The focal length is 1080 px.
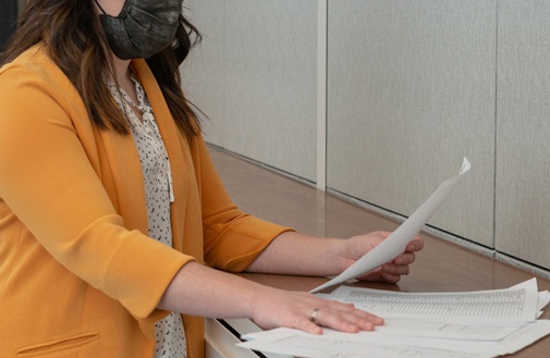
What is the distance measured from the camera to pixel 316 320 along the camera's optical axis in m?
1.35

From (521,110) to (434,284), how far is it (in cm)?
35

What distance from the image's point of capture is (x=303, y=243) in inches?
68.7

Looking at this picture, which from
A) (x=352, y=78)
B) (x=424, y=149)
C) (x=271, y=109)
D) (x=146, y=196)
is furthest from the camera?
(x=271, y=109)

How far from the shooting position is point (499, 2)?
1.88 meters

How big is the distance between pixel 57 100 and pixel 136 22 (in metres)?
0.21

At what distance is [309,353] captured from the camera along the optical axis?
1249 millimetres

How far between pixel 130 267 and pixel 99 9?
1.40 ft

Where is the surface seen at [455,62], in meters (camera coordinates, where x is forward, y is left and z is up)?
(2.04, -0.34, 0.22)

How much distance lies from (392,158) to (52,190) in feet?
3.83

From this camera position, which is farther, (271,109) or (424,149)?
(271,109)

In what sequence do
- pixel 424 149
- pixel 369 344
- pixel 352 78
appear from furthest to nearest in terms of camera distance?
1. pixel 352 78
2. pixel 424 149
3. pixel 369 344

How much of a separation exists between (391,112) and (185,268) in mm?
1117

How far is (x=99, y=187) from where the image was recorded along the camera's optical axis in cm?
133

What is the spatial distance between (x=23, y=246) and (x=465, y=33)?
3.22ft

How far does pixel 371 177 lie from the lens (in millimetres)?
2456

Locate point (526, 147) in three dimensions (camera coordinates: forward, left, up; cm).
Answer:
(181, -42, 5)

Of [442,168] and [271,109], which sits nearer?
[442,168]

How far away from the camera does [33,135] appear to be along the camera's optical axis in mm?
1317

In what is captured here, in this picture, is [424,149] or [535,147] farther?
[424,149]

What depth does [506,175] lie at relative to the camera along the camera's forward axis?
6.14 feet

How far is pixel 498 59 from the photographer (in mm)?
1890

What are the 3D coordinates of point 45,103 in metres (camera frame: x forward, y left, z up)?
(1.34, 0.29, 0.09)
